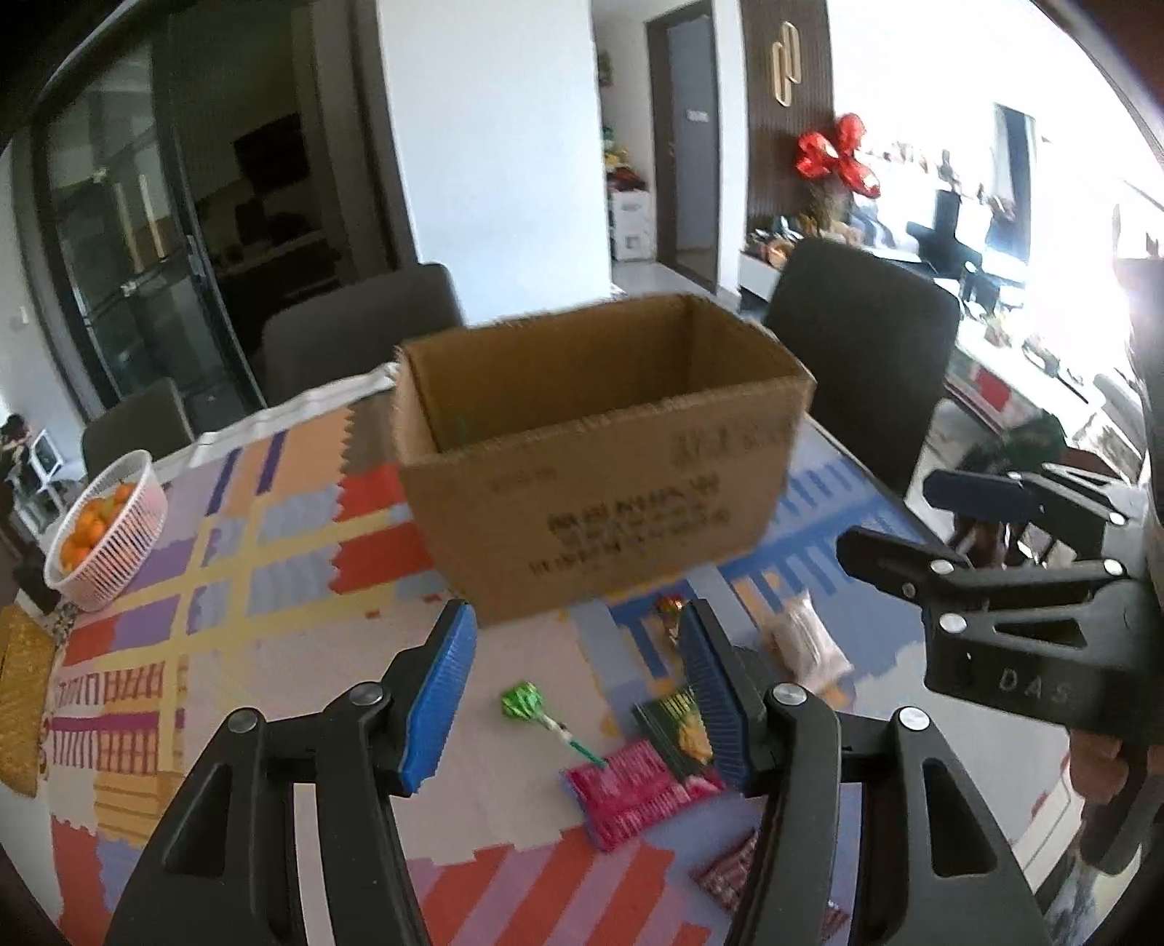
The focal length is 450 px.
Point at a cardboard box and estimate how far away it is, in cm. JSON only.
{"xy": [591, 451], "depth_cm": 21.3}
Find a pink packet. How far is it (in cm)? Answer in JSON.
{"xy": [636, 793], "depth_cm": 20.0}
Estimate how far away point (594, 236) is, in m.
1.269
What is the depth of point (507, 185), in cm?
108.0
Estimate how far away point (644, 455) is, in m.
0.225
